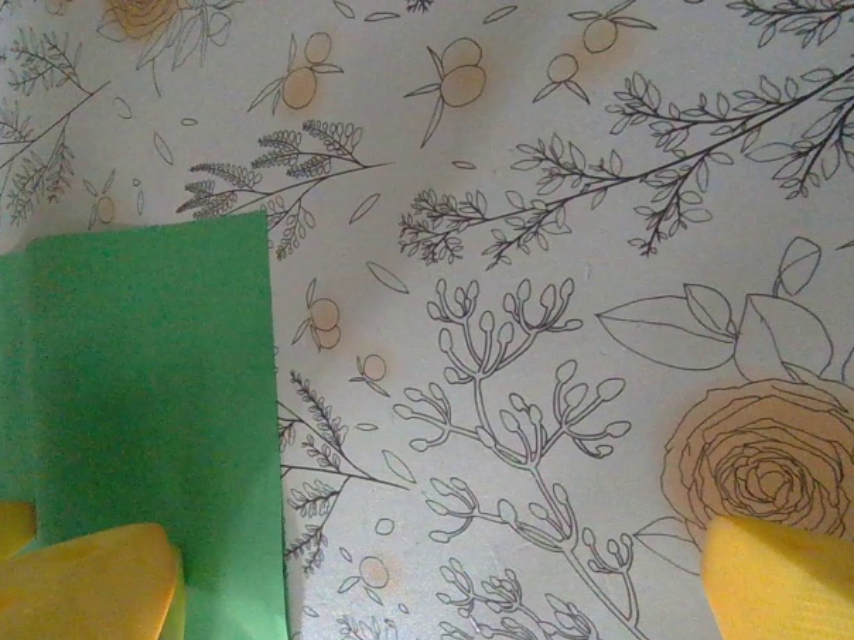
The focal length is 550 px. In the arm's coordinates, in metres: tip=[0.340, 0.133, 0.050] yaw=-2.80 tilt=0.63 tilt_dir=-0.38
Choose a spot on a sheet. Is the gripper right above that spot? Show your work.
Sheet: pixel (130, 410)
Where the gripper would land: (514, 488)
Gap right in the image ≈ -0.136 m
Gap up in the image ≈ 0.009 m
Image right, in the arm's axes = (cos(yaw), sin(yaw)) = (cos(-2.80), sin(-2.80)) = (-0.942, -0.335)
Image up, in the arm's axes = (-sin(yaw), cos(yaw)) = (0.335, -0.942)
Move = gap right * image right + gap up * image up = -0.136 * (-0.942, -0.335) + 0.009 * (0.335, -0.942) = (0.131, 0.037) m
New position = tip + move = (0.340, 0.133) + (0.131, 0.037) = (0.471, 0.170) m
Distance to move = sqrt(0.131^2 + 0.037^2) = 0.136 m
Lined up (within 0.02 m)? 0.136 >= 0.02, so no
